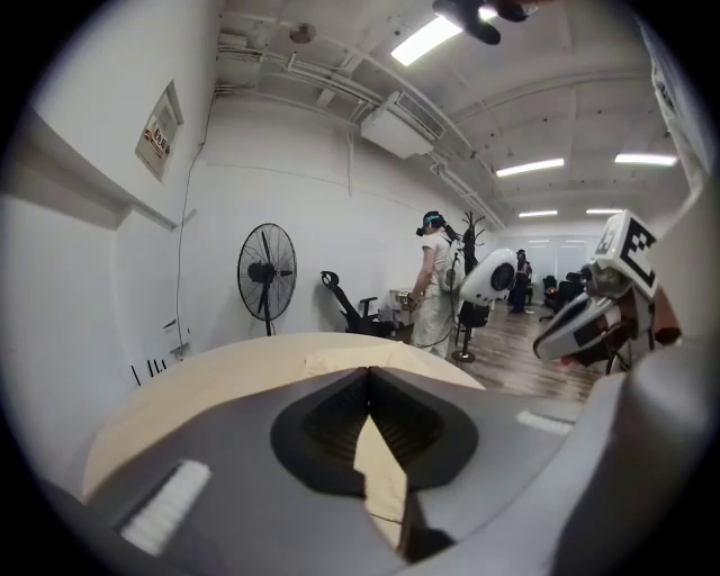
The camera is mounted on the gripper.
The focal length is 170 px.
<question>Kindly provide the distance between pixel (443, 385) and the pants at (350, 359). Give it in cm.</question>
<answer>53</answer>
<question>How far into the scene is the pants at (350, 359), counting from the camera (cm)?</question>
<answer>55</answer>
<question>How far is pixel (286, 226) away from pixel (225, 280) (cm)?</question>
<answer>80</answer>
<question>Please tell me whether pixel (354, 169) or pixel (369, 437) is farther from the camera.</question>
<answer>pixel (354, 169)</answer>
<question>the depth at pixel (233, 277) (cm)?</question>
<answer>135</answer>
<question>Which one's nearer, pixel (393, 293) or pixel (225, 280)?</question>
<answer>pixel (225, 280)</answer>
<question>what's the real distance pixel (369, 437) to pixel (393, 293)
Give it in cm.</question>
<answer>232</answer>
